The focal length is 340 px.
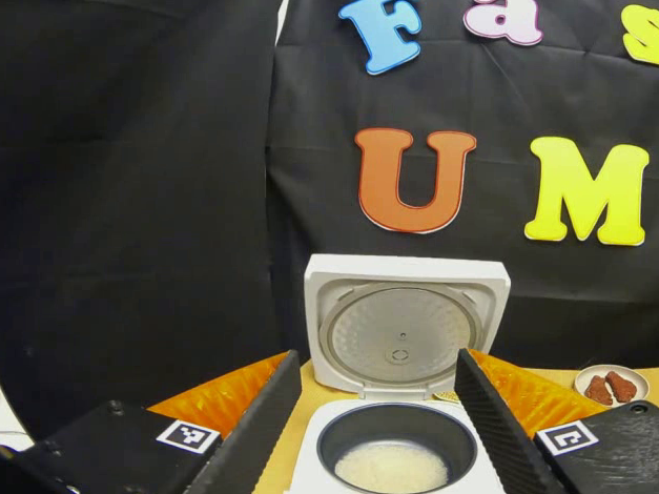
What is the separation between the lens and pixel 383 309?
0.364 metres

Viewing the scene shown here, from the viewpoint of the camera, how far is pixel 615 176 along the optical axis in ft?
1.870

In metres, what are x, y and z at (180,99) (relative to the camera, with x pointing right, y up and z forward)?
(-0.388, 0.390, 0.696)

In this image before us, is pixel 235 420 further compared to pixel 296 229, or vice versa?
pixel 296 229

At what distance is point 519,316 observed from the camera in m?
0.732

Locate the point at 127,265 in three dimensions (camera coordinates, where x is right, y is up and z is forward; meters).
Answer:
(-0.485, -0.063, 0.697)

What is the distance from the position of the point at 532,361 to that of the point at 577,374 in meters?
0.153

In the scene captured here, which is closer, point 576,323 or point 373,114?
point 576,323

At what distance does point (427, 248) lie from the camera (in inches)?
32.61

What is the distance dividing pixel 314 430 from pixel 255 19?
110.1 cm

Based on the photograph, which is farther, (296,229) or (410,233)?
(296,229)

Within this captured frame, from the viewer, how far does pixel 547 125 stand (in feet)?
2.093

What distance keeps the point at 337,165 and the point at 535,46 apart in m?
0.667

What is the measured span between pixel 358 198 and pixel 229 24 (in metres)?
0.683

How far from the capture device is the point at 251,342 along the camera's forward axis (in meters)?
0.975

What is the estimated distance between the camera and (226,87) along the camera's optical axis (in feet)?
2.546

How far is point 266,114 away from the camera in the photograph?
2.907 ft

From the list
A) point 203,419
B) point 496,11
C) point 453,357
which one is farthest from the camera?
point 496,11

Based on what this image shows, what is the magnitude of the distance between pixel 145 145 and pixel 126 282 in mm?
360

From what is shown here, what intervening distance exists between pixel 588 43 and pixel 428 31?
0.459 metres

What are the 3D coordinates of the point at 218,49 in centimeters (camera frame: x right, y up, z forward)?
(-33.0, 57.3, 71.8)

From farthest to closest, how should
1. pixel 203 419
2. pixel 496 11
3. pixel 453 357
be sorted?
pixel 496 11 → pixel 453 357 → pixel 203 419

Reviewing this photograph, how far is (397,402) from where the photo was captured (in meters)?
0.395
